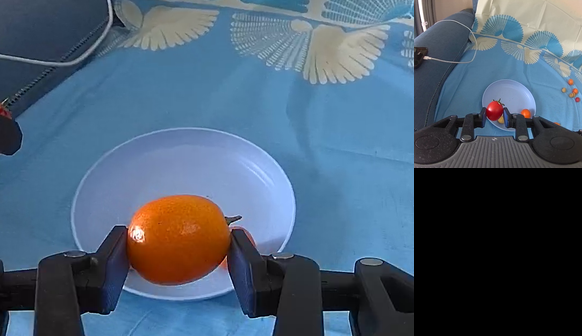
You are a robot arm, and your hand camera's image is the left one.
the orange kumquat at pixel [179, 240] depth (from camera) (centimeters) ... 11.8
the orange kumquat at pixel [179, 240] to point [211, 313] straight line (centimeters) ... 19.5
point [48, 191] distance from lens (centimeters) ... 38.4
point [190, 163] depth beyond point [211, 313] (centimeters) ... 10.7
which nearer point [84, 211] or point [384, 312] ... point [384, 312]
